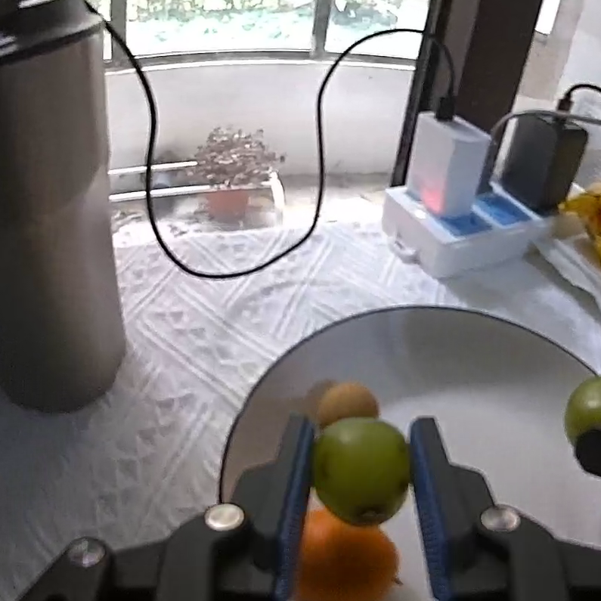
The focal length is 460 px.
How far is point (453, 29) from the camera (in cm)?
31.0
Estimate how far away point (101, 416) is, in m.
0.175
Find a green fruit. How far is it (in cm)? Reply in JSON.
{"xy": [362, 472], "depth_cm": 10.4}
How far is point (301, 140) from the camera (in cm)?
167.2
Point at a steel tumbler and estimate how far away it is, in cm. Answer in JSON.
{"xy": [7, 192], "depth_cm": 10.3}
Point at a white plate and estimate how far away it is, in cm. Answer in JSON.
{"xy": [513, 373], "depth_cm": 20.9}
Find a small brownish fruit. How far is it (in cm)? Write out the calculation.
Location: (351, 404)
Edges: (315, 409), (374, 395)
Apparent size = √((374 − 315)² + (409 − 395)²) = 61 px
True size ≈ 2.4 cm
Depth = focal length × true size / apparent size = 460 × 2.4 / 61 = 18.1 cm
